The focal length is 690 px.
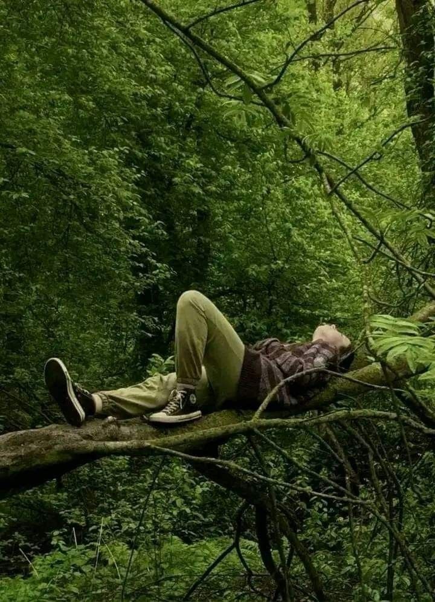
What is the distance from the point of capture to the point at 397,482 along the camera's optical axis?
10.1 feet

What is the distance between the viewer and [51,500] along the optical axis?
22.3 feet

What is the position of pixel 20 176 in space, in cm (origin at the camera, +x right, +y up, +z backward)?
(-210, 133, -730)

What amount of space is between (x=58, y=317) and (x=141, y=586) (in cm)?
425

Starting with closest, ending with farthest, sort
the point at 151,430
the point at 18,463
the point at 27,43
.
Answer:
the point at 18,463, the point at 151,430, the point at 27,43

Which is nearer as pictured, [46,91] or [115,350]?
[46,91]

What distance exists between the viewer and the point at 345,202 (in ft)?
9.25

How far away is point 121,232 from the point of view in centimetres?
785

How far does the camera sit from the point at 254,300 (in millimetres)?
10969

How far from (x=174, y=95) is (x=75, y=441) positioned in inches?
361

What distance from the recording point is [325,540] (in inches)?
212

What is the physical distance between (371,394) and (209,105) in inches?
303

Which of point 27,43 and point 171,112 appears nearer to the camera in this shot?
point 27,43

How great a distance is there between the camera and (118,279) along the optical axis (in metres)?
8.27

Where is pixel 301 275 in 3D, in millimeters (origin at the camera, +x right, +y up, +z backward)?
(1316, 394, -10781)

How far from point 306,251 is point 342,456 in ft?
25.1

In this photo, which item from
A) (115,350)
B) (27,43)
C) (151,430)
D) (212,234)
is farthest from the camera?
(212,234)

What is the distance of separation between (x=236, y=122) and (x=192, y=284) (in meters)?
8.25

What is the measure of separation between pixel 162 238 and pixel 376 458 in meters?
7.20

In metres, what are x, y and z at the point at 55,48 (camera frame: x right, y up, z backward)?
(-2.00, 3.12, -8.48)

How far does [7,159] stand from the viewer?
6.98 meters

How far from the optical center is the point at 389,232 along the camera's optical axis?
611cm

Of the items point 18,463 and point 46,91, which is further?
point 46,91
